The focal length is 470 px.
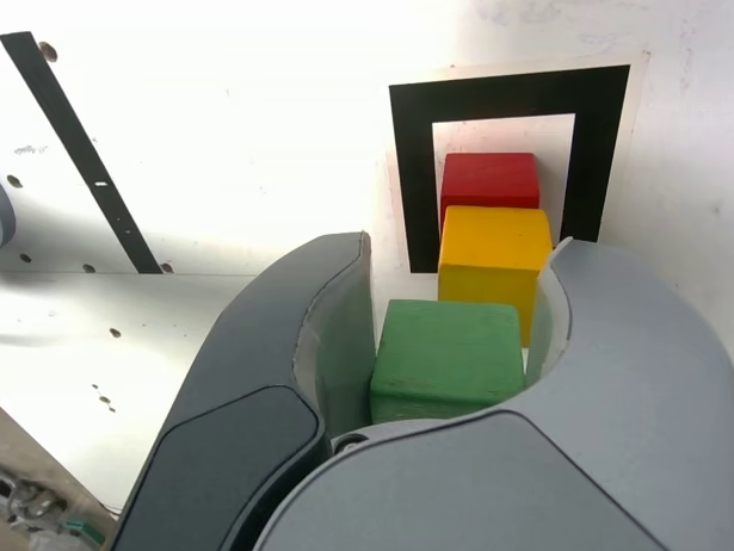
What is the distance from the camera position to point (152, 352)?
0.379m

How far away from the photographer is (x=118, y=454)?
527 mm

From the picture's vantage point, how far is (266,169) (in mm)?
247

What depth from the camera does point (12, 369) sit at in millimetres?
446

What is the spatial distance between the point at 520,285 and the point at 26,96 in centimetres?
26.9

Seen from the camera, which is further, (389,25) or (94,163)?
(94,163)

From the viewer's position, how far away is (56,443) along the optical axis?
1.769 ft

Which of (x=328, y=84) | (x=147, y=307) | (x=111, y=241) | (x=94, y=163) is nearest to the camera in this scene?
(x=328, y=84)

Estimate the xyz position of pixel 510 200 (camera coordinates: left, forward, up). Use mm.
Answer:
(-58, 188, 30)

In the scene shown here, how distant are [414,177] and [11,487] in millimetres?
3630

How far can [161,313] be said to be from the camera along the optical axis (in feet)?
1.127

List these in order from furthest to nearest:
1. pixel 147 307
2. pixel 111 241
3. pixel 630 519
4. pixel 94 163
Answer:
pixel 147 307 → pixel 111 241 → pixel 94 163 → pixel 630 519

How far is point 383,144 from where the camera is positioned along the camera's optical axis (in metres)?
0.226

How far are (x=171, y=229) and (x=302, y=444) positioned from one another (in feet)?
0.832

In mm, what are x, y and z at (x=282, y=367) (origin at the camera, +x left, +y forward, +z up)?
(14, 78, -16)

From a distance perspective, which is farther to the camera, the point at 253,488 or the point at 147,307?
the point at 147,307

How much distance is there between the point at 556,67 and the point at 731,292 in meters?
0.154

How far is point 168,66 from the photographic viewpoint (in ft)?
0.727

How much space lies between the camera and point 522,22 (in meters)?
0.182

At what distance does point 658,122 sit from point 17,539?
415.5cm

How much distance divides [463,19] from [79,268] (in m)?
0.300

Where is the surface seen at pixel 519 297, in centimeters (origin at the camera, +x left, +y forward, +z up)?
(-5.3, 16.2, -0.8)

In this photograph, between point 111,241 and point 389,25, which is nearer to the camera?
point 389,25
